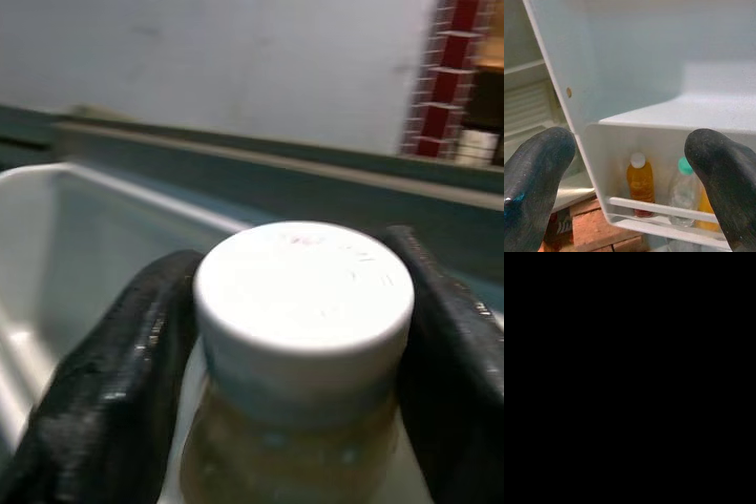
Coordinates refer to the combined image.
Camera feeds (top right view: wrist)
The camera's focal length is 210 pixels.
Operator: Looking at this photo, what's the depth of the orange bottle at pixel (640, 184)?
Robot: roughly 46.9 centimetres
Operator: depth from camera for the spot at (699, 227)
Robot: roughly 49.7 centimetres
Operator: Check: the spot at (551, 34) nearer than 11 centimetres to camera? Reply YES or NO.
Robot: NO
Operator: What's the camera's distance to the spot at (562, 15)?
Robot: roughly 25.3 centimetres
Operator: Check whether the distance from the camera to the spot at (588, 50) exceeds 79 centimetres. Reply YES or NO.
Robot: NO
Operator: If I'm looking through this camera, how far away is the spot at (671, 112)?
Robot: roughly 32.2 centimetres
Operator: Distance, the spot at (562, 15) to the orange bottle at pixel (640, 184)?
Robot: roughly 35.4 centimetres
